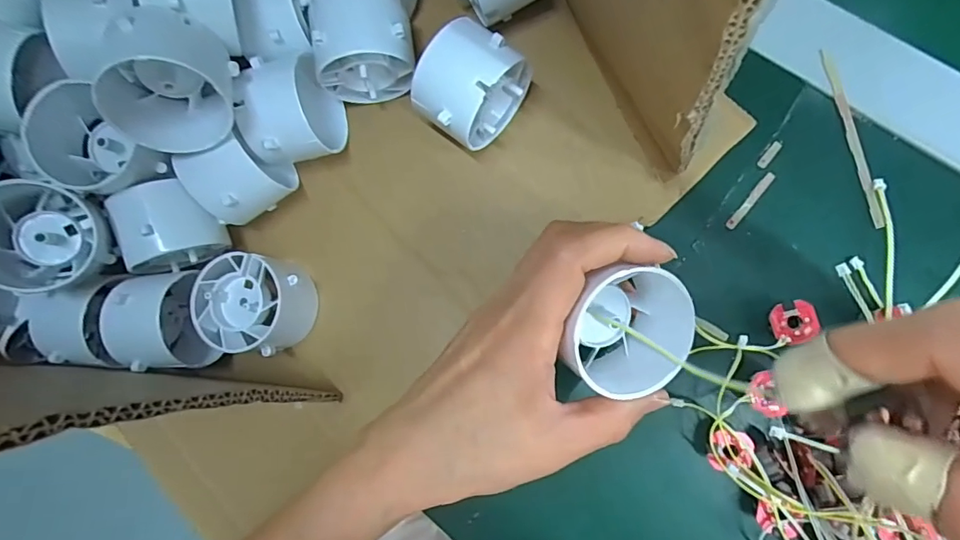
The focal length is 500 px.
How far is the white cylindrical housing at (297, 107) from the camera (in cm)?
25.2
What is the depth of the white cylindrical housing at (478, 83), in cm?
23.9
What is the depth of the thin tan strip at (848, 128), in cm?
23.8
